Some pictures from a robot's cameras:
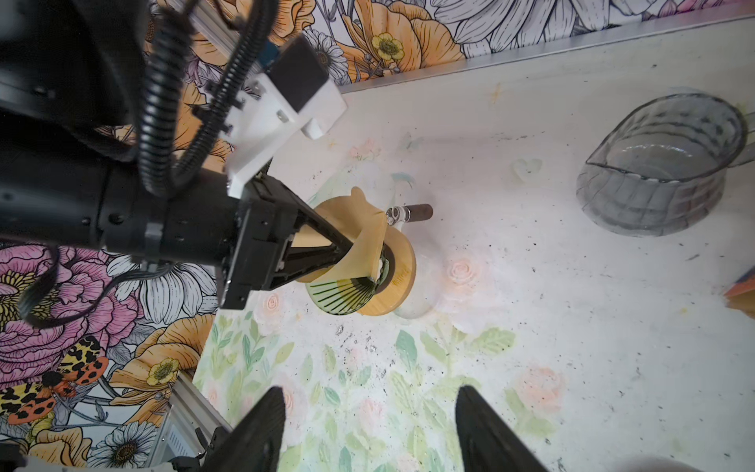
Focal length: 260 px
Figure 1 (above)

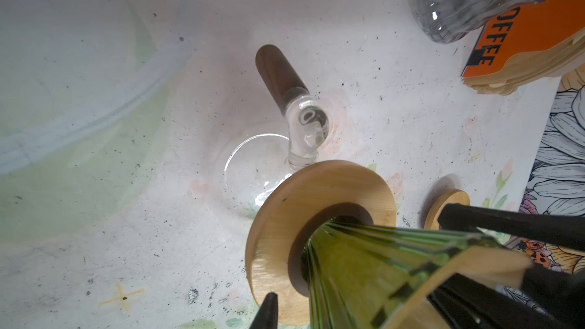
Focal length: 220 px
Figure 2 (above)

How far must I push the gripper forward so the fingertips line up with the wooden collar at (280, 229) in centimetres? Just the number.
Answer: 2.5
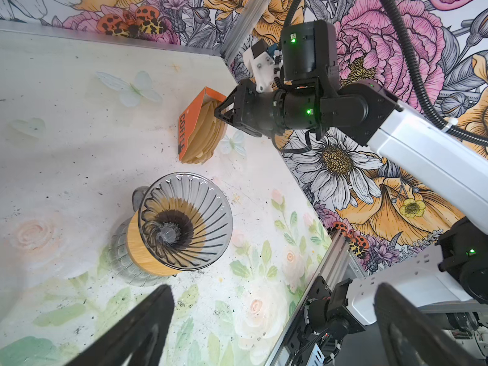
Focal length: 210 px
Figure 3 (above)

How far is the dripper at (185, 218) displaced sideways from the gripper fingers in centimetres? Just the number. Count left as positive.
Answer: +12.4
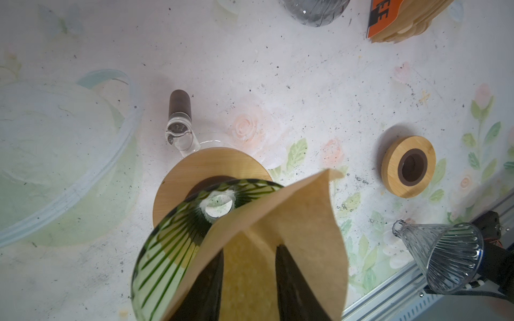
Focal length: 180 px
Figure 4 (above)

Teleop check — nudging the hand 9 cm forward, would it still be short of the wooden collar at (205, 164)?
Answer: No.
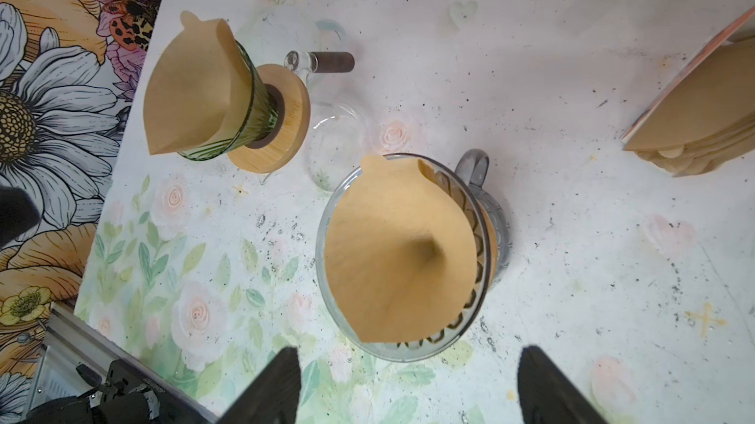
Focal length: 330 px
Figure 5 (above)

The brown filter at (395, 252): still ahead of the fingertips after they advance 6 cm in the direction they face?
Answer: Yes.
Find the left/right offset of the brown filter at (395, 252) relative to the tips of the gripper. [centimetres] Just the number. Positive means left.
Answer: +0.8
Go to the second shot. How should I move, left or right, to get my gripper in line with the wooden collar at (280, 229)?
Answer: left
